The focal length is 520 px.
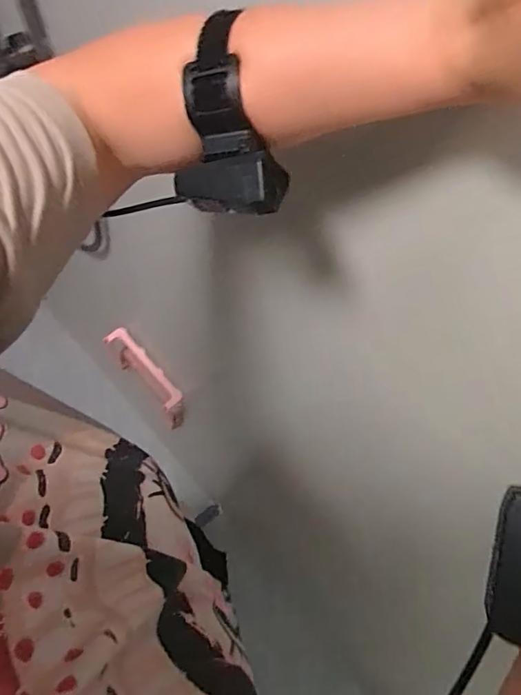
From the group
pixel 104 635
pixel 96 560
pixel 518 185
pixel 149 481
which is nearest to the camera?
pixel 104 635

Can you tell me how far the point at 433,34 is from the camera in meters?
0.253

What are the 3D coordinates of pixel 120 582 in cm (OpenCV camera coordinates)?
(-7.3, 12.3, 27.4)

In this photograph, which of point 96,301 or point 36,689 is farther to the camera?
point 96,301

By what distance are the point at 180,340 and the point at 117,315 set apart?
14.8 cm

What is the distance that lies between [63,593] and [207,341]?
848 millimetres

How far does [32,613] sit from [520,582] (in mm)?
231

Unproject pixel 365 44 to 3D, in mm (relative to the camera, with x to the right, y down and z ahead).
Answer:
(55, -158, 273)

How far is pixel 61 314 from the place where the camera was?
1129 millimetres

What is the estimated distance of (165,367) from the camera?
1.133m

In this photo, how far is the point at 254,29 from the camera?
295 mm

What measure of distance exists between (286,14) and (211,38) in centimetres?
4.5

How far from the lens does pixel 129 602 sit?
0.271 metres

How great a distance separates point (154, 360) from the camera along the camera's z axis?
113.5 cm

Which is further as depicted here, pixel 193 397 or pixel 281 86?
pixel 193 397

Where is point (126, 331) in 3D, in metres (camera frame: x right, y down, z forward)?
(-0.293, -0.034, 1.145)

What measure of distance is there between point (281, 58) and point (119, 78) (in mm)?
101

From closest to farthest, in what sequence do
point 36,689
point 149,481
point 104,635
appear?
point 36,689
point 104,635
point 149,481

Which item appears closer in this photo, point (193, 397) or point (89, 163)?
point (89, 163)

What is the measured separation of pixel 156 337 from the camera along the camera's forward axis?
111.7cm

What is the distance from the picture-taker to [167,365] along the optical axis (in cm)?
113.2

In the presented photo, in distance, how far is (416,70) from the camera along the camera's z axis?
265 mm

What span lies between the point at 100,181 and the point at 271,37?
0.148 metres
